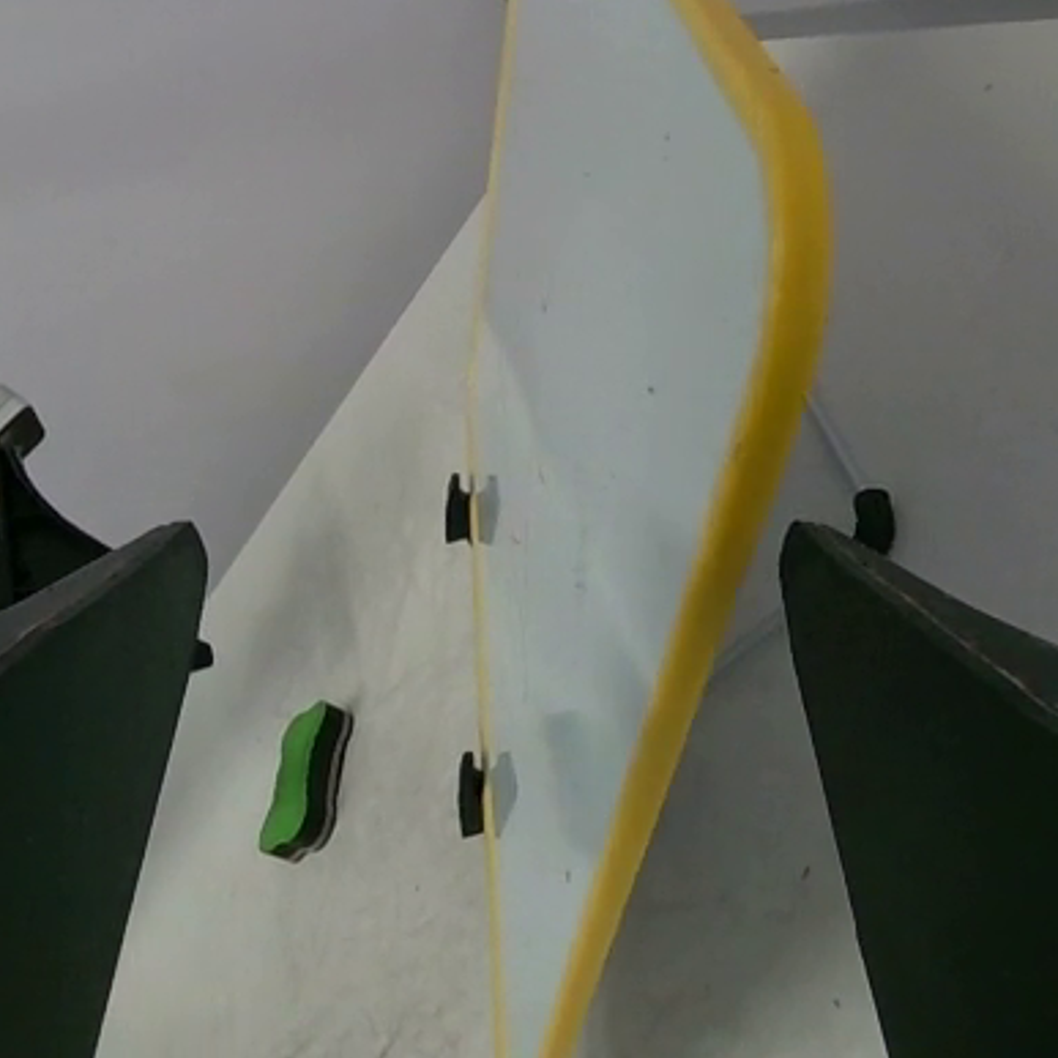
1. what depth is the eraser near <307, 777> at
502 millimeters
